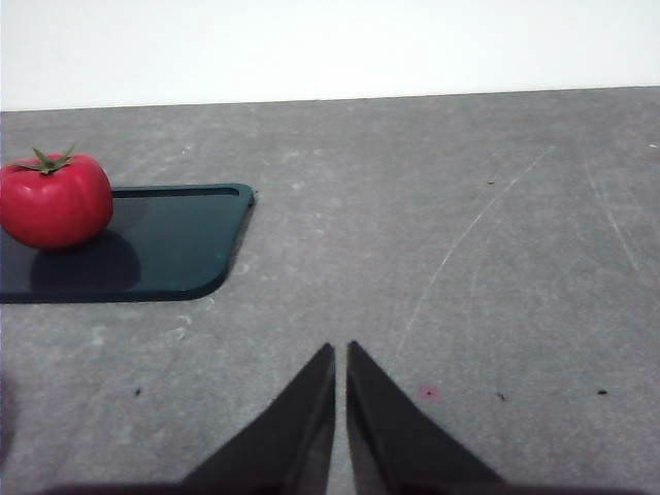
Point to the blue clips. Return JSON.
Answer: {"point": null}
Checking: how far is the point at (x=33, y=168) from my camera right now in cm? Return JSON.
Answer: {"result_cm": 34.6}
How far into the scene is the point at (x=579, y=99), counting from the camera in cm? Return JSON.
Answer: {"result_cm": 63.0}
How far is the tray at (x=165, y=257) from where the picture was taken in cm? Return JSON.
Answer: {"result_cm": 35.3}
